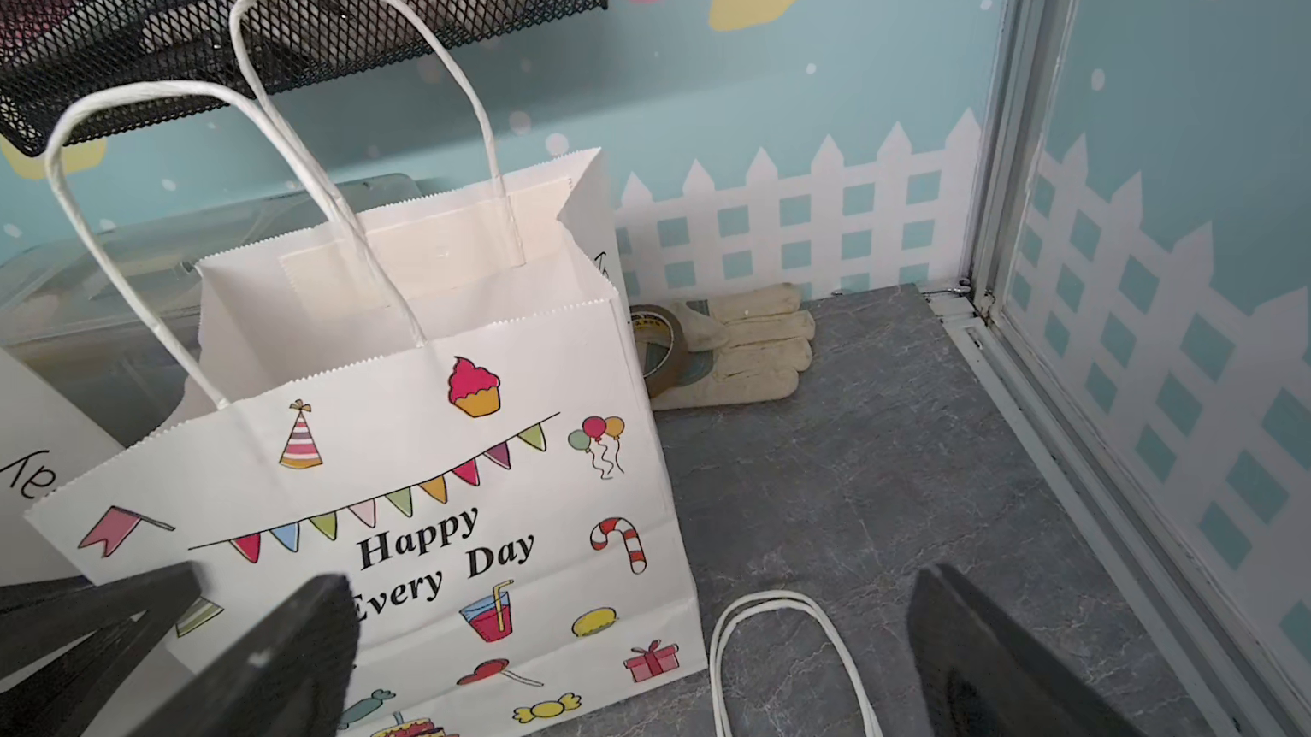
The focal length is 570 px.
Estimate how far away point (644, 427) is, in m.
0.23
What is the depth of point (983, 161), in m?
0.53
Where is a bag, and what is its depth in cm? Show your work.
Position in the image: (422, 447)
Endpoints: (93, 470), (635, 354)
Size in the image = sqrt((635 - 93)^2 + (470 - 354)^2) = 554 px
Real size: about 19.0 cm
Distance from the camera = focal length * real size / size in the image = 570 * 19.0 / 554 = 19.5 cm
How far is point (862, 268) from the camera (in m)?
0.60
